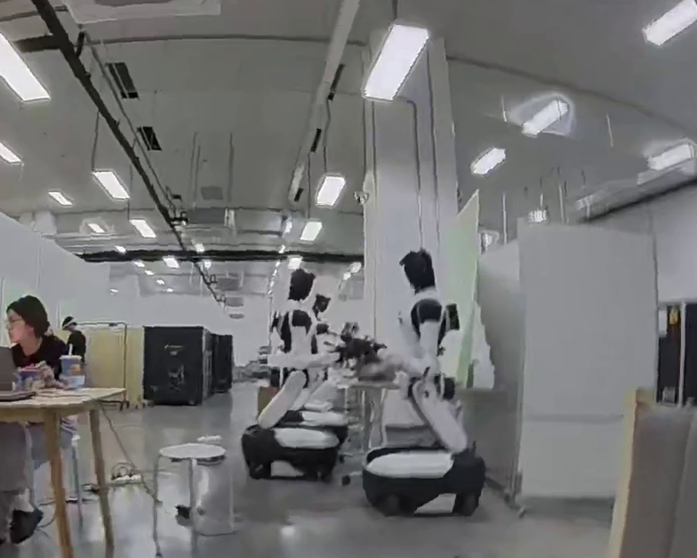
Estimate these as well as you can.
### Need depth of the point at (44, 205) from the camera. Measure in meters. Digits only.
7.954

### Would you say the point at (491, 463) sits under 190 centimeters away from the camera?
No

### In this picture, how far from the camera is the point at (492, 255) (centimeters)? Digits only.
364.7

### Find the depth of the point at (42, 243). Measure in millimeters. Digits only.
7432

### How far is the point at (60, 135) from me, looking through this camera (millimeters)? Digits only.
7412

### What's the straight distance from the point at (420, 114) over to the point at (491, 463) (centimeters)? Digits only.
450.9

